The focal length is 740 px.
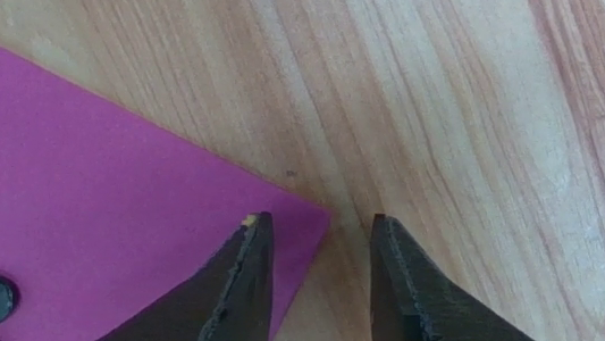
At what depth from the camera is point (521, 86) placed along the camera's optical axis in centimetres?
14.2

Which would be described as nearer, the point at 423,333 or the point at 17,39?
the point at 423,333

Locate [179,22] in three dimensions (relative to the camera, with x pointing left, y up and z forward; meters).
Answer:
(0.025, 0.031, 0.152)

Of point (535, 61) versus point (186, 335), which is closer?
point (186, 335)

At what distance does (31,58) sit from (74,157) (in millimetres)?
23

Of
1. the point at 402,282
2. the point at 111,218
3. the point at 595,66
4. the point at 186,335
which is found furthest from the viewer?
the point at 111,218

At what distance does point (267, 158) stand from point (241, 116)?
1.0 centimetres

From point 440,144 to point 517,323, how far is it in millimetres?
40

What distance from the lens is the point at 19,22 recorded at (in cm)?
15.8

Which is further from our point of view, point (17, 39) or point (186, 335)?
point (17, 39)

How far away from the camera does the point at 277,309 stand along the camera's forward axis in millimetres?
159

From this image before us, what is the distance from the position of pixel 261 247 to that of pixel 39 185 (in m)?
0.063

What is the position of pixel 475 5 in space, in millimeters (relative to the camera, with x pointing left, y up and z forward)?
(-34, 32, 141)

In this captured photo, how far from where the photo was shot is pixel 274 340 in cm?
16.1

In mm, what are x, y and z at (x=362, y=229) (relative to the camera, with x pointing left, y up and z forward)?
(-13, -12, 153)

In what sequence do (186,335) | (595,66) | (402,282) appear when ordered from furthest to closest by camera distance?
(595,66) > (402,282) > (186,335)

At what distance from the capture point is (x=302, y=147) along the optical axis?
0.499 ft

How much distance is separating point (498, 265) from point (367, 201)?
3.0 centimetres

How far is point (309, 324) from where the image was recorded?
0.159 metres

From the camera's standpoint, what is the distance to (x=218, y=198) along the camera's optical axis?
6.17 inches

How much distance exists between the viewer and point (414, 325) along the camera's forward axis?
0.305 ft

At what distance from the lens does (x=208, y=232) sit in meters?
0.159
